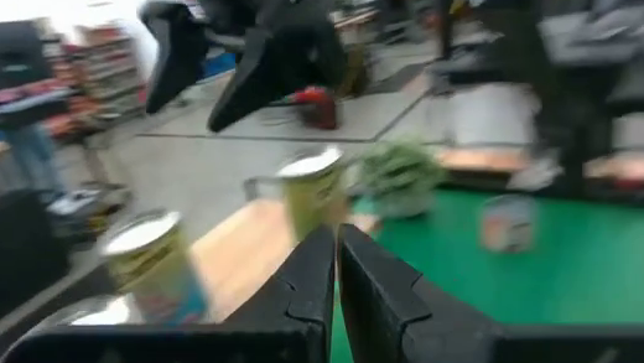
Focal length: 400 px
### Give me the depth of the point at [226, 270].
44cm

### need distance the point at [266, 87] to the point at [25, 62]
326cm

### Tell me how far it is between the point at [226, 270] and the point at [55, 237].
258cm

